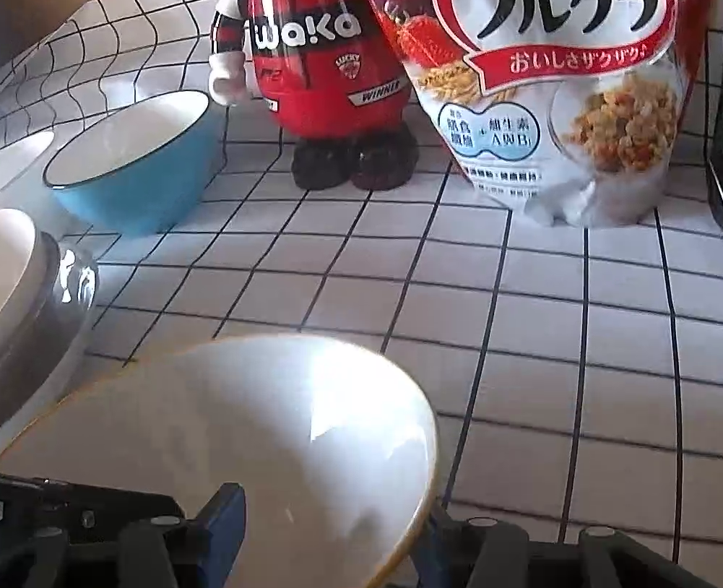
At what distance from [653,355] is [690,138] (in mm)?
190

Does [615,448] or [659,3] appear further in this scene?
[659,3]

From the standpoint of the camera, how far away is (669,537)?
0.545 feet

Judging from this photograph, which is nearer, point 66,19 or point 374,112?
point 374,112

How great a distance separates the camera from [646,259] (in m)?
0.28

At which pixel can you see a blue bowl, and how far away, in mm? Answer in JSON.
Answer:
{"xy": [140, 165], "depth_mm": 318}

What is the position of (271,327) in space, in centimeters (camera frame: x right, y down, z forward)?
(-4.8, 1.8, 28.5)

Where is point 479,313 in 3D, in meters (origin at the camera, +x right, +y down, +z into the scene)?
(0.059, 0.009, 0.267)

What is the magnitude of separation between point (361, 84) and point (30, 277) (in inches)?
8.44

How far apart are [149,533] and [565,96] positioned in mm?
272

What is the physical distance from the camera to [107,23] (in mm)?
452

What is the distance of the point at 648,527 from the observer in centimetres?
17.1

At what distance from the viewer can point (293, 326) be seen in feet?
0.93

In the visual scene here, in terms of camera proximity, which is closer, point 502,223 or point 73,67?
point 502,223

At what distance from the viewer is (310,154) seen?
1.238 feet

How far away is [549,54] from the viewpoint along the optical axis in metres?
0.25

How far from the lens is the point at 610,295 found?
262 mm

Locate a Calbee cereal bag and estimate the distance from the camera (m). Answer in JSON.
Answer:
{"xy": [552, 49], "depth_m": 0.251}

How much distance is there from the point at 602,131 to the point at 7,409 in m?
0.34
